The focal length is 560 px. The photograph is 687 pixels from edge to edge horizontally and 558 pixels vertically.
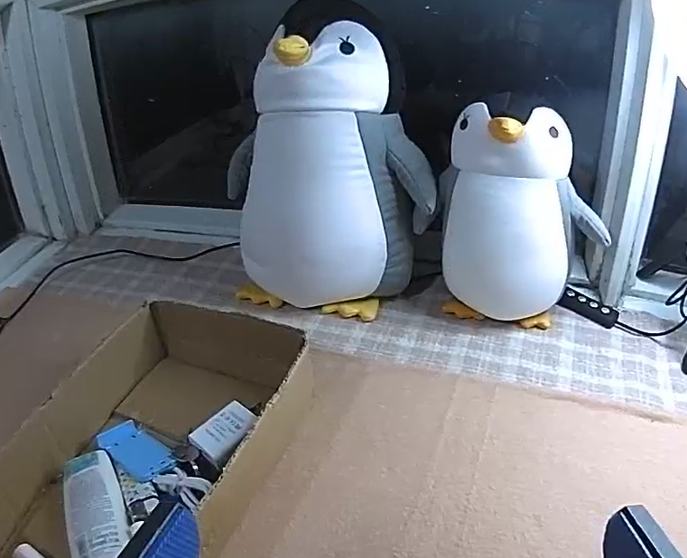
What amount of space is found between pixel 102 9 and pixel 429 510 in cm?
68.7

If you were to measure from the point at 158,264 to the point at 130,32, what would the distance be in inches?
12.07

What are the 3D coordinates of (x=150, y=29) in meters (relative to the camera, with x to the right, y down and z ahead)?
(-0.246, -0.319, 0.626)

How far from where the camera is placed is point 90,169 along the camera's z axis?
0.731 metres

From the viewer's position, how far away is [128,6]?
61.8 cm

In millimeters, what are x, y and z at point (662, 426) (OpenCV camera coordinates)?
(260, 115, 391)

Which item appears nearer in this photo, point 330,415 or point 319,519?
point 319,519

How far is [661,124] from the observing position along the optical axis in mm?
441

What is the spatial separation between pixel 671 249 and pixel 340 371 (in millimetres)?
362

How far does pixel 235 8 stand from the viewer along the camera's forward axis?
57.6cm

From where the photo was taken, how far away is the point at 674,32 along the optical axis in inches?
13.12

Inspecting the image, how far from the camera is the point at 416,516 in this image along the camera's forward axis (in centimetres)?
34.8

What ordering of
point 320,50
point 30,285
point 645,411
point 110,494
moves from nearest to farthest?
point 110,494 → point 645,411 → point 320,50 → point 30,285

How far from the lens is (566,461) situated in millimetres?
374

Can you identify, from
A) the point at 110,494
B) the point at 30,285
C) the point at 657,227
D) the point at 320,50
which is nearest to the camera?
the point at 110,494

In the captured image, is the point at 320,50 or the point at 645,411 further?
the point at 320,50

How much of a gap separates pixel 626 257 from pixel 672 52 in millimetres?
227

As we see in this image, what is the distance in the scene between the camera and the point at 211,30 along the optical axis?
1.973 feet

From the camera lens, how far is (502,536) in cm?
32.7

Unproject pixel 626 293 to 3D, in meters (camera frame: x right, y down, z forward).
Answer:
(0.302, 0.009, 0.545)

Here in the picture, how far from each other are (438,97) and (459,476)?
0.377m

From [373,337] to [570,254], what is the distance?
20.0cm

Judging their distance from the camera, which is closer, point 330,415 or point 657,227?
point 330,415
